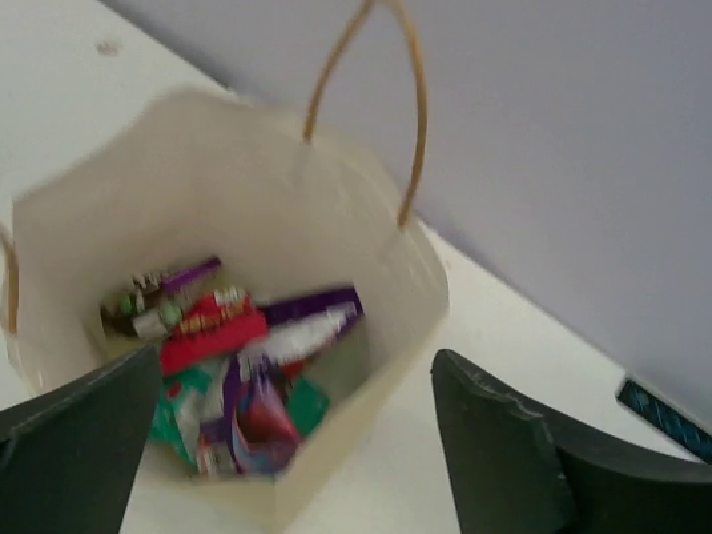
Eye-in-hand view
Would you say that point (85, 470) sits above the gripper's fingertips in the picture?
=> No.
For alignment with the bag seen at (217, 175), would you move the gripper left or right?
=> Left.
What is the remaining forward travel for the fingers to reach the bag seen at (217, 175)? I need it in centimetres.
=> 19.2 centimetres.
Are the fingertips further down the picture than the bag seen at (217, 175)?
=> Yes.
